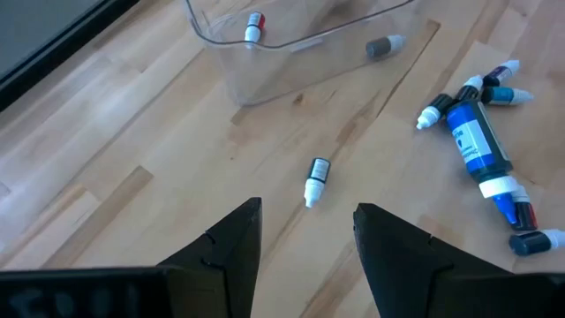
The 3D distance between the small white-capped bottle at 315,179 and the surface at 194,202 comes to 123 mm.
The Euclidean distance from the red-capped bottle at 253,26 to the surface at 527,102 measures 325 mm.
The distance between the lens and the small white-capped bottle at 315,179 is 272 mm.
